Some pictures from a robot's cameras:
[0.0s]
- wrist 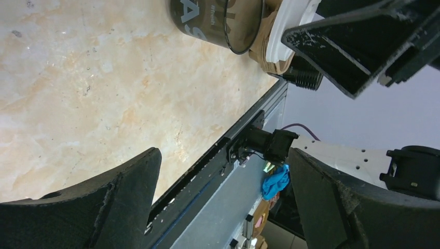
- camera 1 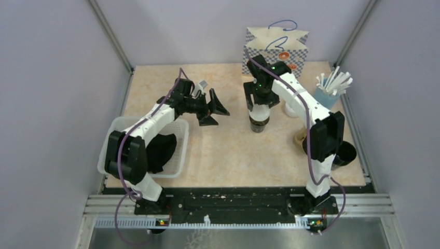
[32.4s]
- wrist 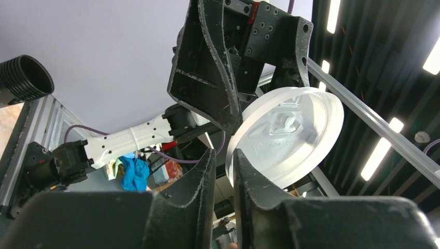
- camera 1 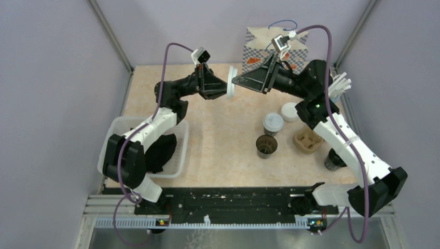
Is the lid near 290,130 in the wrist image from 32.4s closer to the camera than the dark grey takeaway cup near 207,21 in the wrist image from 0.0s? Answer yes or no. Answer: yes
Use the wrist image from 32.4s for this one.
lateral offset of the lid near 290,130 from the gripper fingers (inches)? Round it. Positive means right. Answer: 2
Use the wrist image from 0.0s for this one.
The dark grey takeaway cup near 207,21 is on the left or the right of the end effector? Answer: left
